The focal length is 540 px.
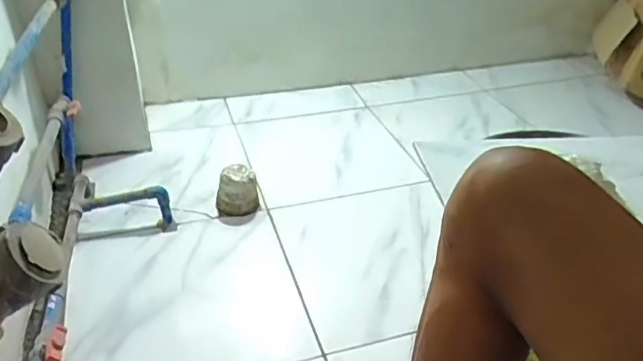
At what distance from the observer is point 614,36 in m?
2.10

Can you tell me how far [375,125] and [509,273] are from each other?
0.94 m

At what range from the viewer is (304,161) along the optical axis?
133.8 cm

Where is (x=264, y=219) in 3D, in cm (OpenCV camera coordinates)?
(-10.9, 7.6, 104.7)

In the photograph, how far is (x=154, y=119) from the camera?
4.532 feet

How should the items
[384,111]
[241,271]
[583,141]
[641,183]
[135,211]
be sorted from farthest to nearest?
[384,111], [135,211], [241,271], [583,141], [641,183]

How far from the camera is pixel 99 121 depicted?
4.277 feet

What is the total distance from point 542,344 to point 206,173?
0.87 metres

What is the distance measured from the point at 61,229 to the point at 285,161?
20.70 inches

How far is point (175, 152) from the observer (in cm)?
119.1

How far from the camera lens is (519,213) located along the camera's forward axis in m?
0.43

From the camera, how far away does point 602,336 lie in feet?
1.47

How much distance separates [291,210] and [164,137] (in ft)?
1.14

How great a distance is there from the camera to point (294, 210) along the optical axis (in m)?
1.15

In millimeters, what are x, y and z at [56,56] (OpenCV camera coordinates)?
(-513, -240, 1052)

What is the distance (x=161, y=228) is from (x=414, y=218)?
1.655ft

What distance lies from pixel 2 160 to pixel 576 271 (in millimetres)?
547

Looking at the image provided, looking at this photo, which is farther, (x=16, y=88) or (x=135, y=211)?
(x=135, y=211)

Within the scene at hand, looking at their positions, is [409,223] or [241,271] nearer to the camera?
[241,271]

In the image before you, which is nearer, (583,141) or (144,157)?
(583,141)

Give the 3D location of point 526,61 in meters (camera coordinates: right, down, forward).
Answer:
(0.728, -0.422, 1.929)

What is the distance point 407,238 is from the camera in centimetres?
109.7

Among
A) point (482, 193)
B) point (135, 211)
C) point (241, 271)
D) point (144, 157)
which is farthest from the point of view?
point (144, 157)
